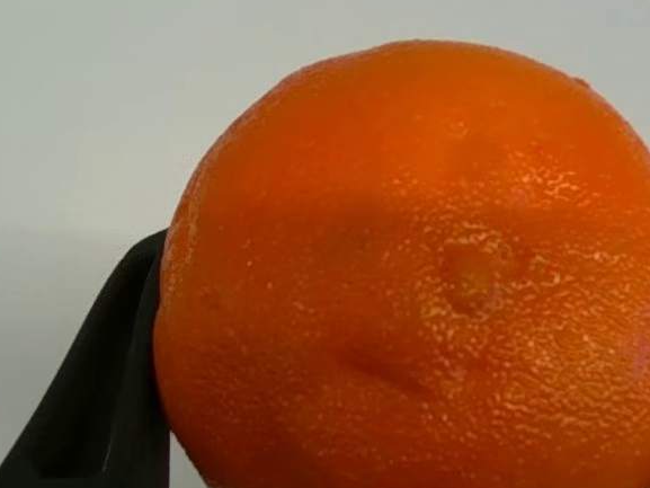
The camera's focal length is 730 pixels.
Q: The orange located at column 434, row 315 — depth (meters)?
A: 0.068 m
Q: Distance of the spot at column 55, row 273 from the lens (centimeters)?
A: 24.4 cm
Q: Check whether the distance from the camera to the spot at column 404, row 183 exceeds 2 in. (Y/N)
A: Y
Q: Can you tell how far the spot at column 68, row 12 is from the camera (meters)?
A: 0.257 m
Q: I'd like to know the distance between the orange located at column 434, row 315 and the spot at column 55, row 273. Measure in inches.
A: 7.9 in
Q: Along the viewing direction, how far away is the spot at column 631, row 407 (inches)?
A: 2.8 in
